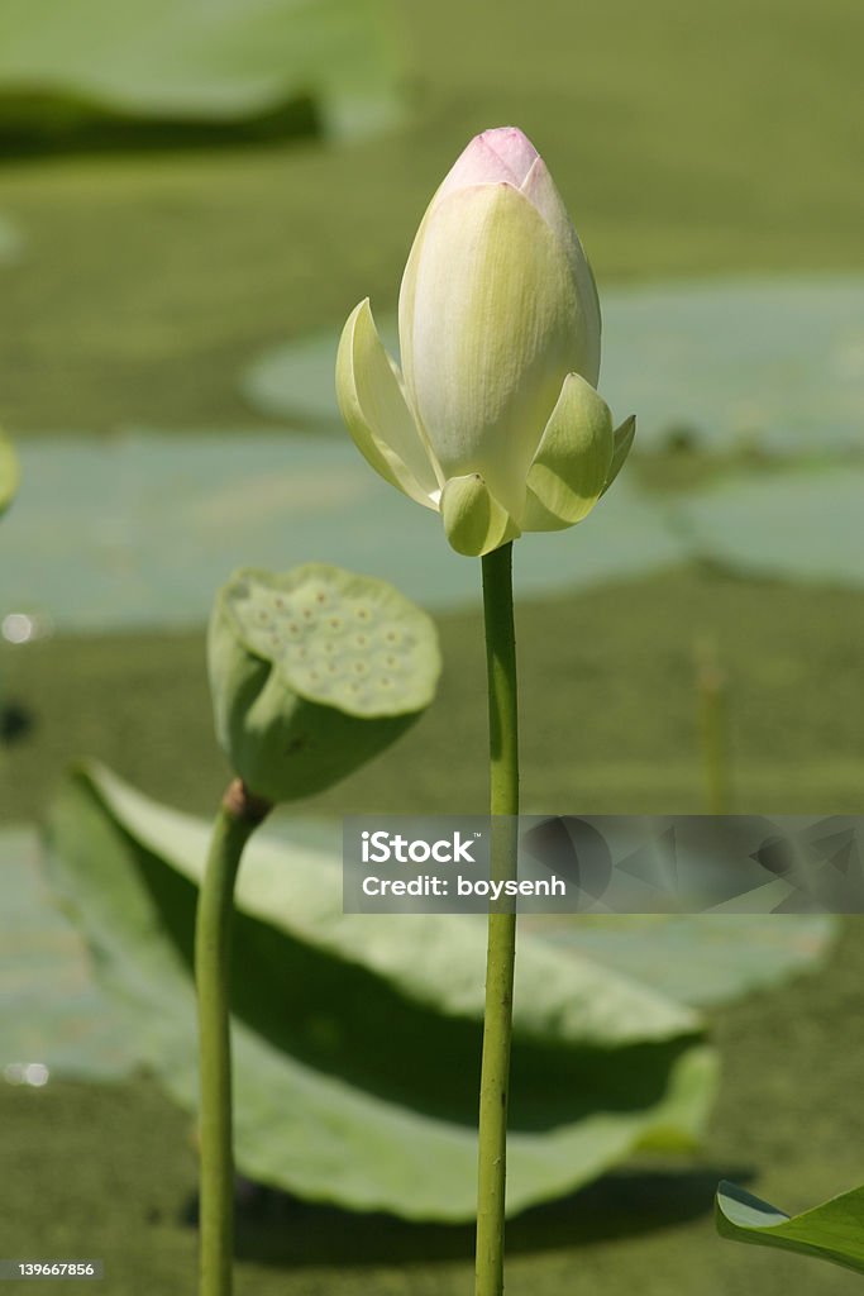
**Question:** Not the pixel distance, the real one: how far is the outer green petal at <487, 332> from the floating lily pad at <371, 1021> in cm? Answer in JSON.
**Answer:** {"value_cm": 60.1}

**Question:** What's the distance from my viewpoint to the lotus seed pod at <314, 673> in cm? Answer in JSON.
**Answer:** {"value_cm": 91.8}

**Question:** Estimate how far from the lens the lotus bud at <487, 361> is. Report lengths in cm. Answer in JSON.
**Answer:** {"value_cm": 75.7}

**Question:** Give the depth of the outer green petal at <487, 332> relative to the camera. Report lengths in cm. Answer in JSON.
**Answer:** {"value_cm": 75.5}

**Question:** How far is the lotus bud at <487, 361> located from the green sepal at <571, 460> in cm? Answer in JSON.
**Answer:** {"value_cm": 3.2}

**Question:** Would you say the green sepal at <571, 460> sits under 50 cm away from the camera? Answer in JSON.
**Answer:** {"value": false}

**Question:** in the picture how much farther away the floating lily pad at <371, 1021> is than the spot at pixel <305, 770>
Report lengths in cm. Answer in JSON.
**Answer:** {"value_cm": 37.8}

**Question:** Is the spot at pixel <38, 995> more distant from the camera than 100 cm? Answer in JSON.
**Answer:** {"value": true}

